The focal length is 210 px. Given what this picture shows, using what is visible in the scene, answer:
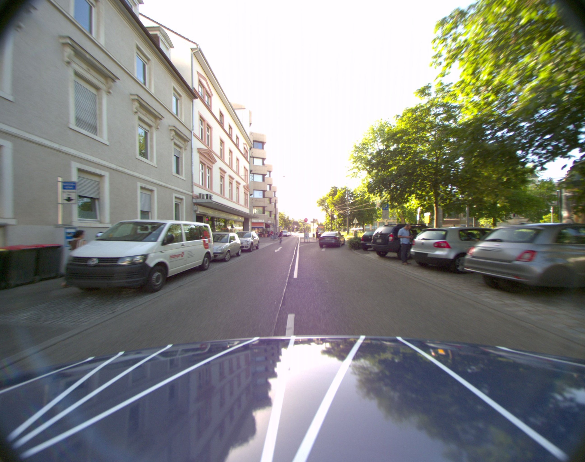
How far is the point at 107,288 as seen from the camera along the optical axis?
14.7 feet

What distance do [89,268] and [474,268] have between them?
885cm

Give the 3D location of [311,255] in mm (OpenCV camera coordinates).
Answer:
(1147, 1445, 13512)

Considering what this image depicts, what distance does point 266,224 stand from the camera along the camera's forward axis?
53.1 meters

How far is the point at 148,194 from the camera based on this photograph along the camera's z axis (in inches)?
442

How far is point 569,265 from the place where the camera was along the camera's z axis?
3.85 meters

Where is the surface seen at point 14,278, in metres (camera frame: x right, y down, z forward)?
(-7.16, 1.14, 5.26)

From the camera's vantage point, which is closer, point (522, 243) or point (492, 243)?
point (522, 243)

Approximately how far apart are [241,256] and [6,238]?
9200mm

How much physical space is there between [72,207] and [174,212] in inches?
264

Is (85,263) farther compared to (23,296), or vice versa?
(23,296)

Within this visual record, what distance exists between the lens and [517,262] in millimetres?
4175

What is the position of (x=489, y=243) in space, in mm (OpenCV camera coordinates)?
(4675, 254, 4899)

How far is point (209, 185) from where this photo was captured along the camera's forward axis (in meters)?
18.9

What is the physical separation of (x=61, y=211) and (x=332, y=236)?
15.1 meters

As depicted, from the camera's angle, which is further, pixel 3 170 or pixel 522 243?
pixel 3 170

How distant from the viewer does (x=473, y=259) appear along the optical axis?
518 cm

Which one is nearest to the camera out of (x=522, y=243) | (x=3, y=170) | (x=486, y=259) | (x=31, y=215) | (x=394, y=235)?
(x=522, y=243)

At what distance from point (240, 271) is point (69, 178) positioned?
6.85 meters

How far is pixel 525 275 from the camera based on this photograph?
13.0 ft

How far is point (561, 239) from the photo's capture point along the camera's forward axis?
4012 millimetres

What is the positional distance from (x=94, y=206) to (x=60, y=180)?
1.64 metres

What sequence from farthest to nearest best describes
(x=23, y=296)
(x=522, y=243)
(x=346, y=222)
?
(x=346, y=222) → (x=23, y=296) → (x=522, y=243)
